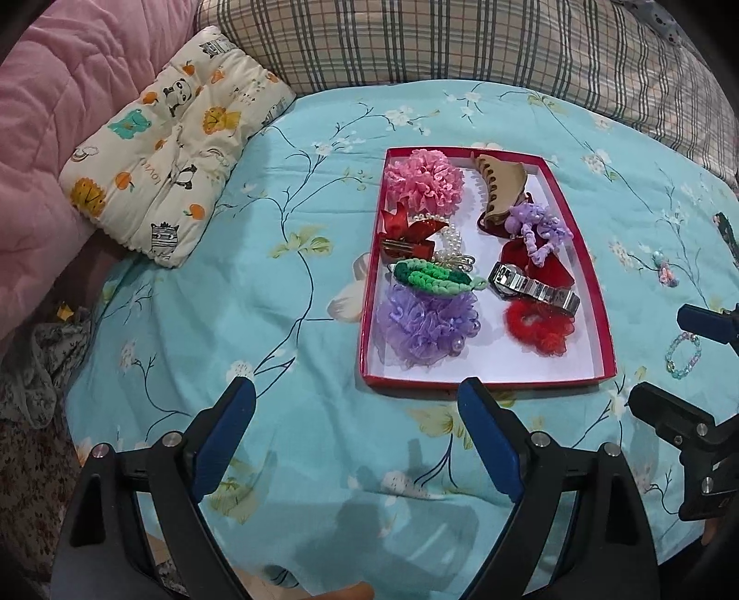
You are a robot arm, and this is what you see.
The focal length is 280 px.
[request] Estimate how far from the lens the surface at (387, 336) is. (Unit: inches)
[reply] 8.3 in
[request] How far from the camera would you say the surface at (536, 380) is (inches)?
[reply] 7.4 in
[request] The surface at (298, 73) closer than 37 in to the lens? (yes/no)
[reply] yes
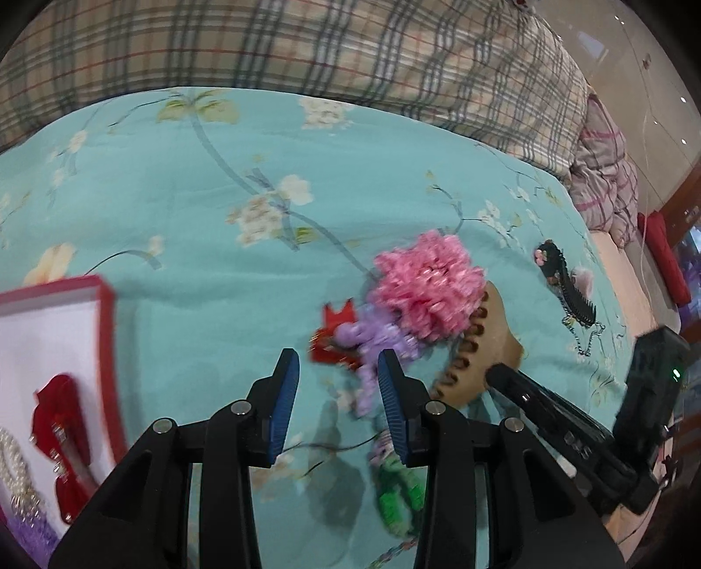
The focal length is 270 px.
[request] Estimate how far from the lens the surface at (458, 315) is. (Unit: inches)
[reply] 7.2 in
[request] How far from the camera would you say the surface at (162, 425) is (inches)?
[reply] 2.5 in
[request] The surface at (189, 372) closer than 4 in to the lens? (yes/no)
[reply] no
